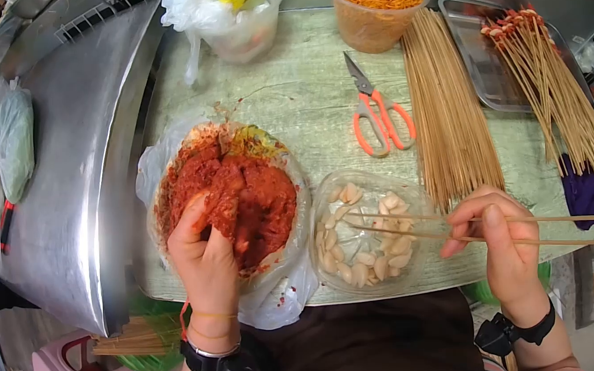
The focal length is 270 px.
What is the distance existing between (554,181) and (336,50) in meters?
0.48

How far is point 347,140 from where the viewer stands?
1.309ft

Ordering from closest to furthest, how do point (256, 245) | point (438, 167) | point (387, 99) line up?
point (256, 245)
point (438, 167)
point (387, 99)

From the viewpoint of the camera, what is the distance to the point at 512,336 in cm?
19.9

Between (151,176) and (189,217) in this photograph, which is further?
(151,176)

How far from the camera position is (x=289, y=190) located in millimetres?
318

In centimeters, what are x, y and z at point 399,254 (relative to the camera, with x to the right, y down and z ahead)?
(13.0, 9.0, 32.7)

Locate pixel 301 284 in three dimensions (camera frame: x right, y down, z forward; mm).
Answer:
(3, 126, 334)

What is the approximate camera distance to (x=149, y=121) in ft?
1.50

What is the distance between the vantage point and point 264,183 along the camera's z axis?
1.069 ft

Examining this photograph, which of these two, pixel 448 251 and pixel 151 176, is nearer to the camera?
pixel 448 251

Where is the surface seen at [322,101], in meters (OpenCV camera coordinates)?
(0.038, -0.134, 0.420)

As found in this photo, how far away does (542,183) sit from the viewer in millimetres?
341

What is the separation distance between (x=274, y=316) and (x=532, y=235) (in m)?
0.31

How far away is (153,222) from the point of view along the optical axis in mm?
336

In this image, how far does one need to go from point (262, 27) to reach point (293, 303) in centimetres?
41.9

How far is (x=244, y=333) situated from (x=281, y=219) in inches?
10.11

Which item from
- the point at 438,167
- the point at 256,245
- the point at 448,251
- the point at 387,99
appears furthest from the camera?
the point at 387,99

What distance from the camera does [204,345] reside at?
23.0cm

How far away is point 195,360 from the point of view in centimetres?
23.3

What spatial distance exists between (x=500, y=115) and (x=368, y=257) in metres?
0.35

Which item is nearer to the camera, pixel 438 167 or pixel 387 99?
pixel 438 167

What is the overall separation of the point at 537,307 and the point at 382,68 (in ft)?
1.39
